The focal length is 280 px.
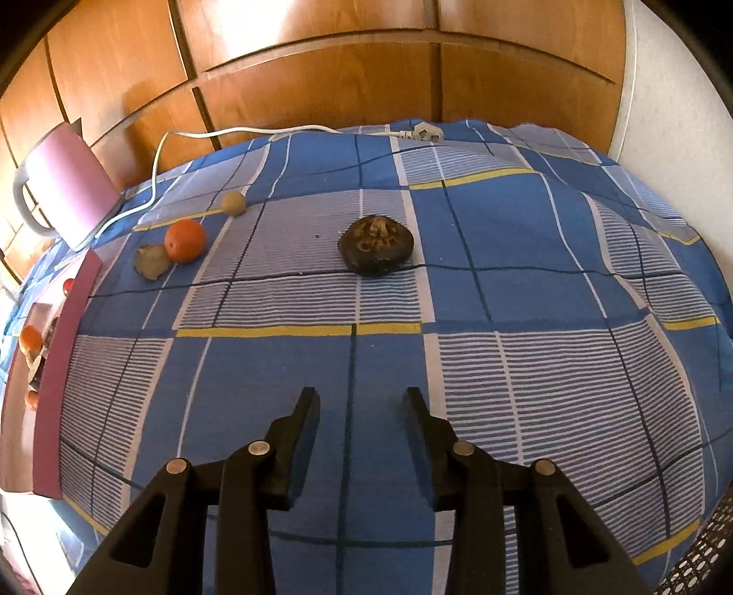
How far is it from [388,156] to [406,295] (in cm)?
17.3

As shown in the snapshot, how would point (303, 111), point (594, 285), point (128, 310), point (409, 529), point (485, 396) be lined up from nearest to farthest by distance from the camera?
point (409, 529)
point (485, 396)
point (594, 285)
point (128, 310)
point (303, 111)

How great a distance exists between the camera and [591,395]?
0.112 m

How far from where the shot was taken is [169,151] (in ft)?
1.252

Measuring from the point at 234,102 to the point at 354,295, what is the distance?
0.435m

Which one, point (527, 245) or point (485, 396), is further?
point (527, 245)

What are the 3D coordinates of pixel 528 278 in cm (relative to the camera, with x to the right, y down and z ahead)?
(11.4, -2.8, 16.5)

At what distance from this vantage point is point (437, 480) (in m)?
0.068

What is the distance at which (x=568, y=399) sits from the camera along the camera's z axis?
11.5 centimetres

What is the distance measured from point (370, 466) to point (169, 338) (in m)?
0.158

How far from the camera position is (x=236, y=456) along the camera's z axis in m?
0.070

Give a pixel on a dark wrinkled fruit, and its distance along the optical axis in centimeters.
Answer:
[376, 246], 16.5 centimeters

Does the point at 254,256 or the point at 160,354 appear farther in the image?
the point at 254,256

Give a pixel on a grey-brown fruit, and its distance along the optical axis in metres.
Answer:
(151, 262), 0.197 metres

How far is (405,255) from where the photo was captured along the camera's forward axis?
0.169 meters

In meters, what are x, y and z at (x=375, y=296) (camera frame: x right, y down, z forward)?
(0.009, -0.014, 0.169)

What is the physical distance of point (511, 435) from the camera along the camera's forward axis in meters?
0.110

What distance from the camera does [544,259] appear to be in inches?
6.86

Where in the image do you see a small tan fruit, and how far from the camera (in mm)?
[233, 203], 238 mm

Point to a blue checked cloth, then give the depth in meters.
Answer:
(458,293), 0.164 meters

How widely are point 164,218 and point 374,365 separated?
32.3 centimetres
